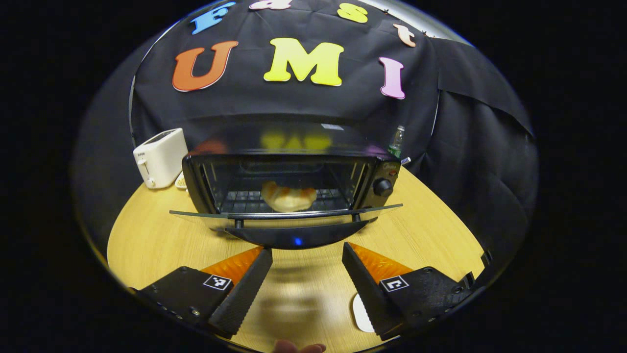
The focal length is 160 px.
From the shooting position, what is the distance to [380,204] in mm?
245

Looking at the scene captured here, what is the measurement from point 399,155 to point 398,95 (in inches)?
15.41

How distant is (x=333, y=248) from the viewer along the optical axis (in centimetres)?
25.3

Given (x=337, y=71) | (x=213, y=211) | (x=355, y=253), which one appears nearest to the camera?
(x=355, y=253)

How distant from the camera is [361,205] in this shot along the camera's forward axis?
240mm

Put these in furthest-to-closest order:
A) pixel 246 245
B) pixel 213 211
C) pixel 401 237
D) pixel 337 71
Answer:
pixel 337 71, pixel 401 237, pixel 246 245, pixel 213 211

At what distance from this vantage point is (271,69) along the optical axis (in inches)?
16.91

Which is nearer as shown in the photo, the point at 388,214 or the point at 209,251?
the point at 209,251

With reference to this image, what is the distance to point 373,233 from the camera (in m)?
0.285

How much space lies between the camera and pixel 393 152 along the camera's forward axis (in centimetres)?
49.6

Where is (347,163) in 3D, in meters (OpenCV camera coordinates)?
(0.044, -0.025, 0.195)

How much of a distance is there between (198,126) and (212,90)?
169mm

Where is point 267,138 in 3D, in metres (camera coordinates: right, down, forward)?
(-0.066, -0.071, 0.215)

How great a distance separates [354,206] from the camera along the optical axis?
0.246m

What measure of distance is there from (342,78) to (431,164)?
0.722m

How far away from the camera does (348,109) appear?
590 mm

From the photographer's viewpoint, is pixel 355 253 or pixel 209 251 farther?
pixel 209 251

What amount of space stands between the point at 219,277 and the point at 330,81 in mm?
697

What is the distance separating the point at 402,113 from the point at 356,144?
25.96 inches

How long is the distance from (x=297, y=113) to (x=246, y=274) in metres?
0.596

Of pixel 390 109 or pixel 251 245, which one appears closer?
pixel 251 245

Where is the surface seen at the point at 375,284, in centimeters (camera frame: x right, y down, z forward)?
(3.8, 7.0, 6.8)

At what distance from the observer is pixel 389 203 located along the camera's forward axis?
1.217 ft
